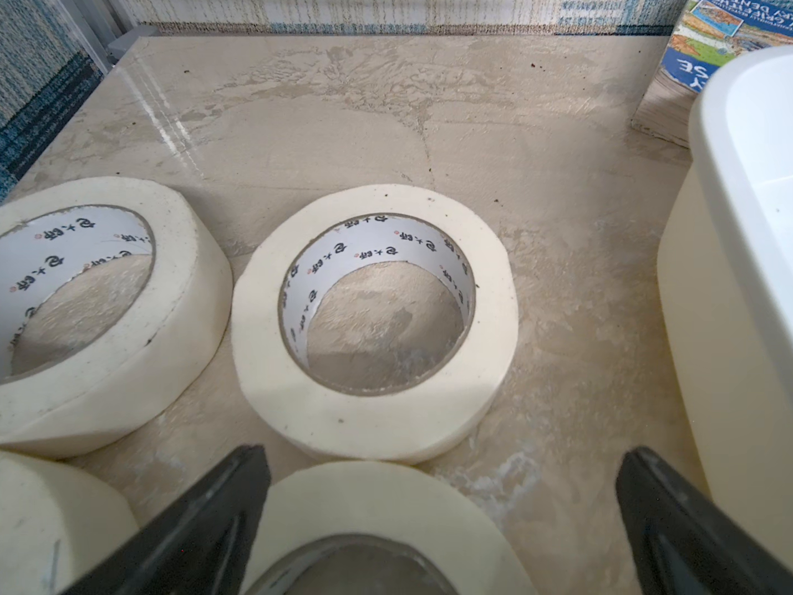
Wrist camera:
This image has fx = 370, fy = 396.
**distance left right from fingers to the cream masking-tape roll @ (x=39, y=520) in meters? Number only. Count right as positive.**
-0.120

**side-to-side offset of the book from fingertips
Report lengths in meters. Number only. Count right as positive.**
+0.228

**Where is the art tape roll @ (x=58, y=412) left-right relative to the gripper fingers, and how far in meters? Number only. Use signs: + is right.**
-0.131

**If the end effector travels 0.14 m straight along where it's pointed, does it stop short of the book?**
Yes.

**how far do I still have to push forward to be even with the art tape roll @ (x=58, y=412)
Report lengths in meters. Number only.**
0.026

